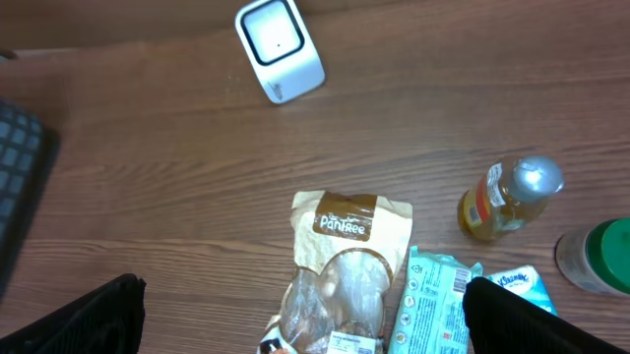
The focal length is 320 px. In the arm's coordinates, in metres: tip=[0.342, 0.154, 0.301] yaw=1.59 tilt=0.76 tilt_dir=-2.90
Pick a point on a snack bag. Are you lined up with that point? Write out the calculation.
Snack bag: at (352, 229)
Where the gripper would land if lowered straight down: (364, 281)
Gap right in the image: about -0.011 m
Gap up in the image: about 0.059 m
Image right, in the arm's axes = (cos(yaw), sin(yaw)) = (cos(1.59), sin(1.59)) = (-0.019, 1.000)
Image up, in the arm's axes = (-sin(yaw), cos(yaw)) = (-1.000, -0.019)
Move = gap right * image right + gap up * image up = -0.011 * (-0.019, 1.000) + 0.059 * (-1.000, -0.019) = (-0.059, -0.012) m
Target = tip + move = (0.342, 0.154) + (-0.059, -0.012) = (0.283, 0.142) m
Distance to move = sqrt((-0.059)^2 + (-0.012)^2) = 0.060 m
Lined up (within 0.02 m)? 0.060 >= 0.02, so no
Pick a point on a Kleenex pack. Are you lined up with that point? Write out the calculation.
Kleenex pack: at (522, 280)
Where the gripper would land if lowered straight down: (364, 281)
Gap right in the image: about 0.161 m
Gap up in the image: about 0.002 m
Image right, in the arm's axes = (cos(yaw), sin(yaw)) = (cos(1.59), sin(1.59)) = (-0.019, 1.000)
Image up, in the arm's axes = (-sin(yaw), cos(yaw)) = (-1.000, -0.019)
Move = gap right * image right + gap up * image up = 0.161 * (-0.019, 1.000) + 0.002 * (-1.000, -0.019) = (-0.005, 0.161) m
Target = tip + move = (0.342, 0.154) + (-0.005, 0.161) = (0.337, 0.315) m
Distance to move = sqrt((-0.005)^2 + 0.161^2) = 0.161 m
Lined up (within 0.02 m)? 0.161 >= 0.02, so no
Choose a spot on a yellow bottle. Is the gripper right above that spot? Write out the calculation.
Yellow bottle: at (504, 203)
Where the gripper would land if lowered straight down: (364, 281)
Gap right in the image: about 0.120 m
Gap up in the image: about 0.063 m
Image right, in the arm's axes = (cos(yaw), sin(yaw)) = (cos(1.59), sin(1.59)) = (-0.019, 1.000)
Image up, in the arm's axes = (-sin(yaw), cos(yaw)) = (-1.000, -0.019)
Move = gap right * image right + gap up * image up = 0.120 * (-0.019, 1.000) + 0.063 * (-1.000, -0.019) = (-0.065, 0.119) m
Target = tip + move = (0.342, 0.154) + (-0.065, 0.119) = (0.277, 0.273) m
Distance to move = sqrt((-0.065)^2 + 0.119^2) = 0.136 m
Lined up (within 0.02 m)? 0.136 >= 0.02, so no
